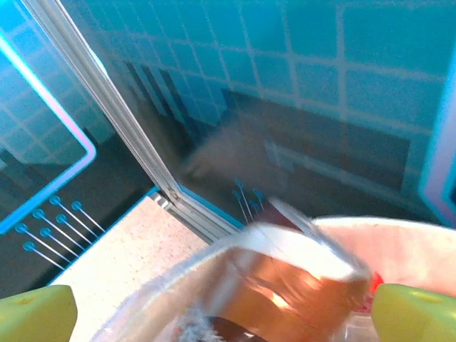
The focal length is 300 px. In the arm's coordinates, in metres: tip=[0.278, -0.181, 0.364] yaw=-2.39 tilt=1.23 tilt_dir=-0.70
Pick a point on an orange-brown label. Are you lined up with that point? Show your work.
Orange-brown label: at (294, 296)
Spot straight below the gripper: (254, 340)
Gap right in the image ~ 0.019 m
Gap up in the image ~ 0.013 m
Image right, in the arm's axes = (cos(yaw), sin(yaw)) = (cos(-2.39), sin(-2.39)) = (-0.731, -0.683)
Image up, in the arm's axes = (-sin(yaw), cos(yaw)) = (0.683, -0.731)
Move = gap right * image right + gap up * image up = 0.019 * (-0.731, -0.683) + 0.013 * (0.683, -0.731) = (-0.005, -0.022) m
Goal = tip + move = (0.278, -0.181) + (-0.005, -0.022) = (0.273, -0.203) m
Length of the move = sqrt((-0.005)**2 + (-0.022)**2) = 0.023 m
Lined up (within 0.02 m)? 0.023 >= 0.02, so no
